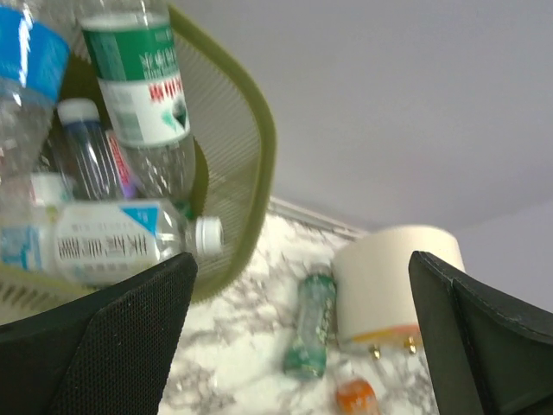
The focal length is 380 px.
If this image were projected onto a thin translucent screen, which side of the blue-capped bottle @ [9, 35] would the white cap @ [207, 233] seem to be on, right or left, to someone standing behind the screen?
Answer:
left
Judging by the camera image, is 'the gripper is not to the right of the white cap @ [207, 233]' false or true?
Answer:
false
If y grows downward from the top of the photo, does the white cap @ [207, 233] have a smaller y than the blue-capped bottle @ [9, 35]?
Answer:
no
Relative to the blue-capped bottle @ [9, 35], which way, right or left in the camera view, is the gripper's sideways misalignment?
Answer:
right
